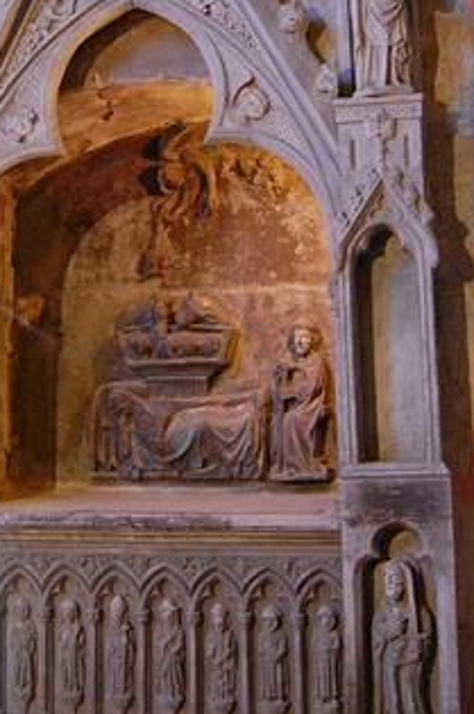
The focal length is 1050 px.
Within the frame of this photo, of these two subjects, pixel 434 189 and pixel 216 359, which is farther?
pixel 216 359

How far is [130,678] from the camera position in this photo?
5078 millimetres

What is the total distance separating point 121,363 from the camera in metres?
6.37

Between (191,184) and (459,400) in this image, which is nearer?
(459,400)

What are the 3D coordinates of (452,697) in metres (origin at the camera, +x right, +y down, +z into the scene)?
(0.89, 1.39, 4.49)

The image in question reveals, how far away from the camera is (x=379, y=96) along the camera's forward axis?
4649 mm

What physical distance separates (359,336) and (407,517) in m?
0.81

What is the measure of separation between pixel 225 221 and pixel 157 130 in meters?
0.69

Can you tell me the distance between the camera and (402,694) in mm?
4543

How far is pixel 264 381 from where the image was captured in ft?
20.1

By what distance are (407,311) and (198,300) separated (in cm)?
187

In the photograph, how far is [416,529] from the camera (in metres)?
4.54

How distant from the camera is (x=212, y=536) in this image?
4899 mm

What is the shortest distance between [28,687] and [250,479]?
159 cm

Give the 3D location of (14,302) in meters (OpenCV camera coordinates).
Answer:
(-1.29, -0.32, 6.08)

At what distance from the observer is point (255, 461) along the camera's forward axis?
235 inches

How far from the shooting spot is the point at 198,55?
5312 millimetres

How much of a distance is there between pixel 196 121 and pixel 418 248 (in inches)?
80.6

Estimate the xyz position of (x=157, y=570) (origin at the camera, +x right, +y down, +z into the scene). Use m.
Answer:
(-0.37, 0.99, 5.02)

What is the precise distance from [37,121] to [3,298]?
1179 millimetres

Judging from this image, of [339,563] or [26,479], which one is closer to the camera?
[339,563]
